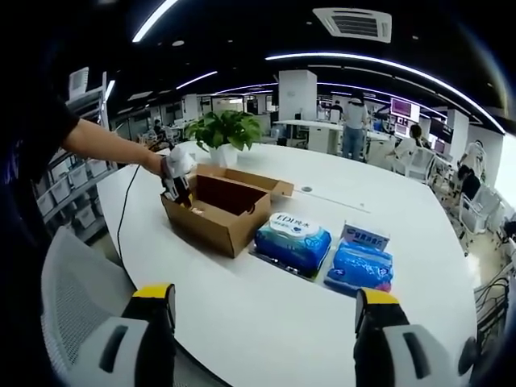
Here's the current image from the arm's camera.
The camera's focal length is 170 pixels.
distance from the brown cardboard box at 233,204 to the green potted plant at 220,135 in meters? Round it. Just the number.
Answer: 0.37
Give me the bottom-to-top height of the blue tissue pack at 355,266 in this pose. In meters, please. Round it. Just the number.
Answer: 0.06
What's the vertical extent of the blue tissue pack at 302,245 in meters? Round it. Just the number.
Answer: 0.07
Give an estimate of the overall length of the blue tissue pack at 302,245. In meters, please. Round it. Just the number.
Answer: 0.14
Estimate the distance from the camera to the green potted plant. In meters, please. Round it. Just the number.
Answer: 0.67
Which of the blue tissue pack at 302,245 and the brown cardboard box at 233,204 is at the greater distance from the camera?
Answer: brown cardboard box
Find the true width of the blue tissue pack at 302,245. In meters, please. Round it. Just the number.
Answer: 0.10
